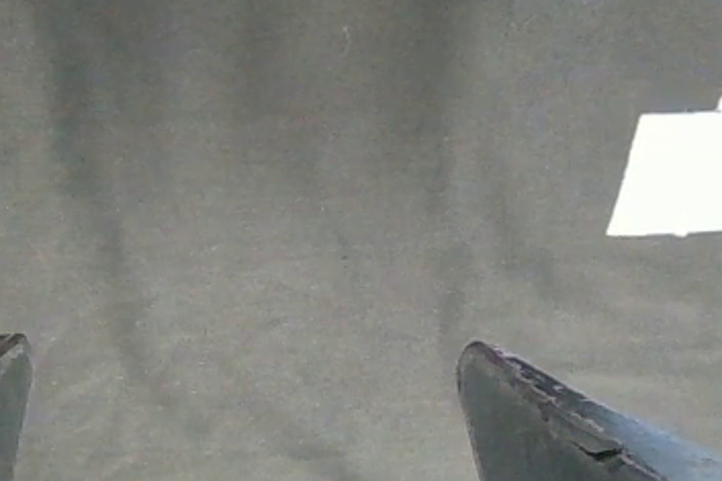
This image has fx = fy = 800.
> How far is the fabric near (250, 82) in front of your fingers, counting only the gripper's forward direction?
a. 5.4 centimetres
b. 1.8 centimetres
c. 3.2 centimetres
a.
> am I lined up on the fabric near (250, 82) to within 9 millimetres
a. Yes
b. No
b.
